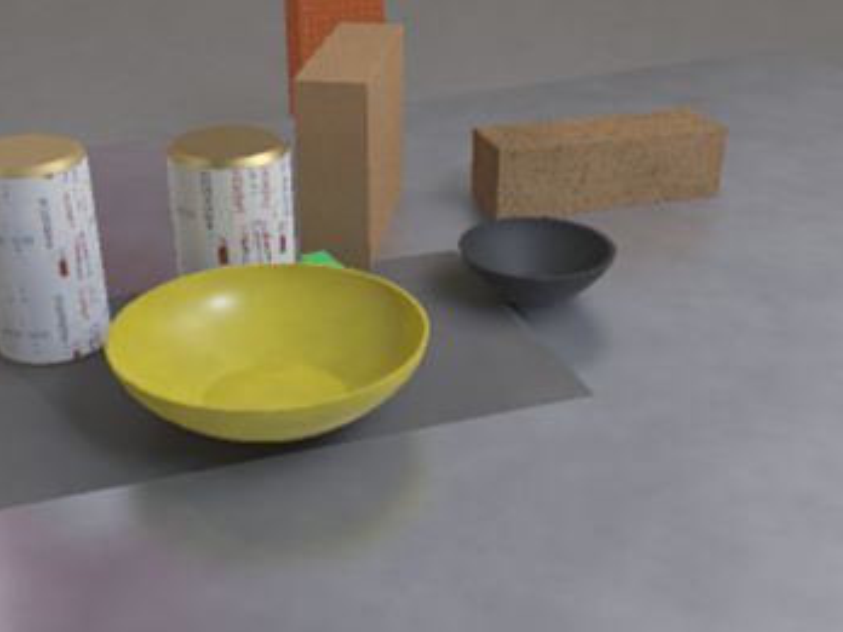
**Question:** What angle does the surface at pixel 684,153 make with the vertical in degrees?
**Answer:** 0 degrees

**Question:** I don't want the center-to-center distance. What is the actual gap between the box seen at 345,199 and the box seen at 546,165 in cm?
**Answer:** 5.7 cm

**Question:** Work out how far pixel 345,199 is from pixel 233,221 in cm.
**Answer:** 11.0 cm

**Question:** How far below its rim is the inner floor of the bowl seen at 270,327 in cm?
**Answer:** 4.5 cm

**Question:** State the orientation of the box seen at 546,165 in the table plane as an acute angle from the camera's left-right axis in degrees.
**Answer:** 18 degrees

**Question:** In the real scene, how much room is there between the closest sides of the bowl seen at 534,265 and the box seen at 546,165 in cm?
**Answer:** 7.5 cm

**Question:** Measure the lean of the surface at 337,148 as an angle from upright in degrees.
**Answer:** 0 degrees

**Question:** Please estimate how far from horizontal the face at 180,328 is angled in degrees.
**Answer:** 46 degrees

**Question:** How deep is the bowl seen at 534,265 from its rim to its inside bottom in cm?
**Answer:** 3.1 cm

